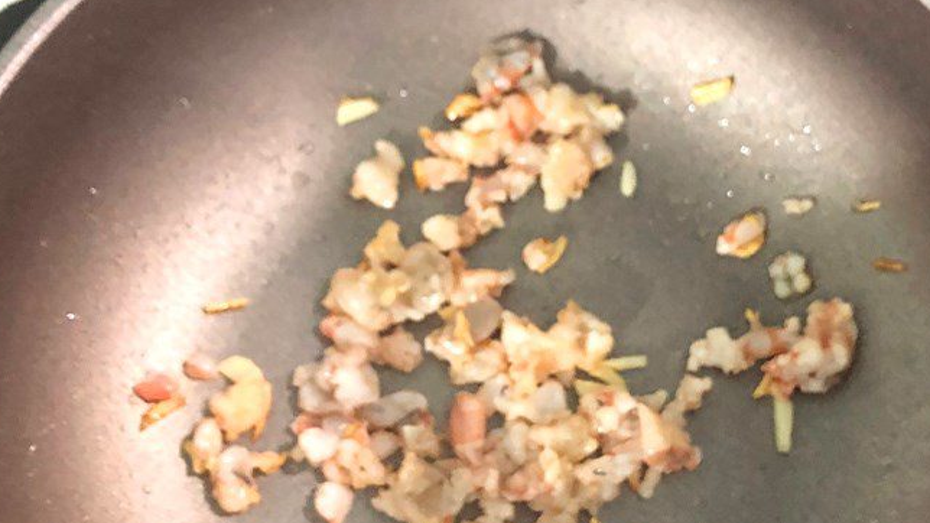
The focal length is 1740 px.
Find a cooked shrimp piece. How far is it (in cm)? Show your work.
Location: (379, 176)
Opposite edges: (370, 201), (390, 142)
Size in the image = √((390 − 370)² + (201 − 142)²) = 62 px
True size ≈ 1.5 cm
Depth = focal length × true size ÷ size in the image = 1740 × 1.5 ÷ 62 = 42.1 cm
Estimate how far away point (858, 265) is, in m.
0.412
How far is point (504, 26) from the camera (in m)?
0.423
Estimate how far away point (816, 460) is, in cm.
40.3
